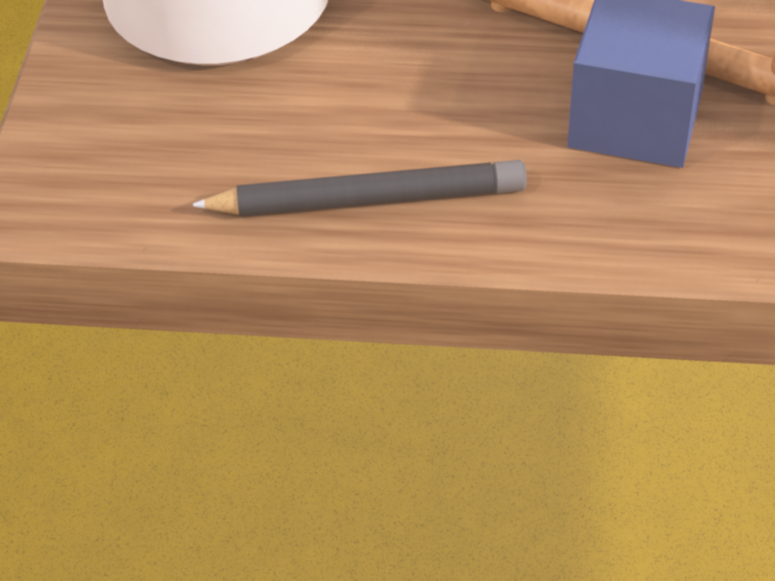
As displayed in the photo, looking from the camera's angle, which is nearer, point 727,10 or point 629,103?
point 629,103

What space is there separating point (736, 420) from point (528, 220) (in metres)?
1.023

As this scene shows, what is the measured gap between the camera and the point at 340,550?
136.8cm

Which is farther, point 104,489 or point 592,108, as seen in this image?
point 104,489

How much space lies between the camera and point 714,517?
54.28 inches

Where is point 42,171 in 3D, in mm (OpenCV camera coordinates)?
(-99, -34, 481)

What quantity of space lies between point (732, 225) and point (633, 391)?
1.020 metres

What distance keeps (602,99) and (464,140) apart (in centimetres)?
4.4

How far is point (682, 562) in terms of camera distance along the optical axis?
135.1 centimetres

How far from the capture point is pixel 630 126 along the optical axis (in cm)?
46.8

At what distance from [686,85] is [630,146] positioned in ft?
0.096

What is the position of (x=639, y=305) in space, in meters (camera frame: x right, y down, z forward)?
(0.067, 0.004, 0.449)

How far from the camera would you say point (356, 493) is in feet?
4.606

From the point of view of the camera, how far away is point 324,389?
1.478 metres

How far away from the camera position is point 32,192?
475 mm

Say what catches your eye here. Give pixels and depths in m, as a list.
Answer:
- block (639, 79): 0.454 m

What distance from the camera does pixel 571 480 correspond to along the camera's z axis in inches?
55.38
